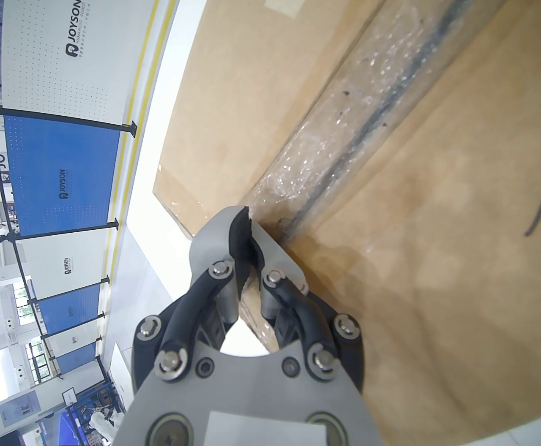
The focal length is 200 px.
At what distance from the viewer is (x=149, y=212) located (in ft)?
1.709

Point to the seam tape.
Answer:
[338,139]

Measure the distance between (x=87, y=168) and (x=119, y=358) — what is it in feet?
6.497

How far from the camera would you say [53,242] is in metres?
2.420

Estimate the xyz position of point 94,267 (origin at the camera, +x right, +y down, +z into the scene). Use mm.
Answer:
(-2628, 680, 3162)

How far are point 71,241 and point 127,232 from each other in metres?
0.758

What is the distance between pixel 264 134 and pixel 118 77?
2508mm

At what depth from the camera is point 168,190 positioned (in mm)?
171

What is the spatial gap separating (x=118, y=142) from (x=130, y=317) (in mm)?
2686

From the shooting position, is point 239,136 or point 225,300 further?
point 239,136

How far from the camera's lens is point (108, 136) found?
2.097 metres

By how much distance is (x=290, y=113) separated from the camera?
103 mm

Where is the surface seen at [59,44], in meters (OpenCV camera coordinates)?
(-1.513, -1.393, 1.332)

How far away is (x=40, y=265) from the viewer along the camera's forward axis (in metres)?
2.483

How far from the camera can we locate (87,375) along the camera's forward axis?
4.349m

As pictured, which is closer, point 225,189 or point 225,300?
point 225,300

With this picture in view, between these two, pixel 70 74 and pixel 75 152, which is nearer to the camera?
pixel 70 74

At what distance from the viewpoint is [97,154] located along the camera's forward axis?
214.1cm
